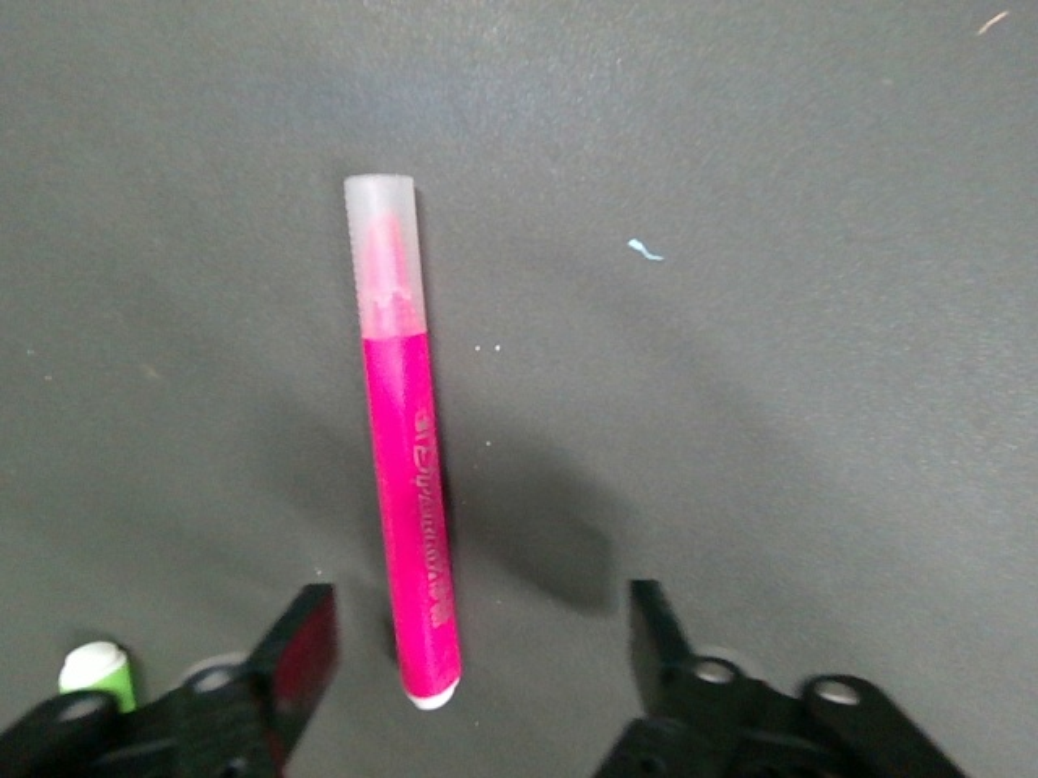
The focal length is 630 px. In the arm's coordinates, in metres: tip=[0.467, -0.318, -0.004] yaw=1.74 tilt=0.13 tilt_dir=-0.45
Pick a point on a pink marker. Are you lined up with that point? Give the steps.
Pink marker: at (401, 470)
Spot straight below the gripper: (487, 622)
Error right in the image ≈ -0.017 m
Error up in the image ≈ 0.048 m
Image right, in the arm's axes = (cos(yaw), sin(yaw)) = (cos(1.74), sin(1.74)) = (-0.168, 0.986)
Image up, in the arm's axes = (-sin(yaw), cos(yaw)) = (-0.986, -0.168)
Move = error right · image right + error up · image up = -0.017 · (-0.168, 0.986) + 0.048 · (-0.986, -0.168) = (-0.044, -0.025) m
Goal = tip + move = (0.467, -0.318) + (-0.044, -0.025) = (0.423, -0.343) m
Length of the move = √((-0.044)² + (-0.025)²) = 0.051 m
Lined up (within 0.02 m)? 0.051 ≥ 0.02, so no
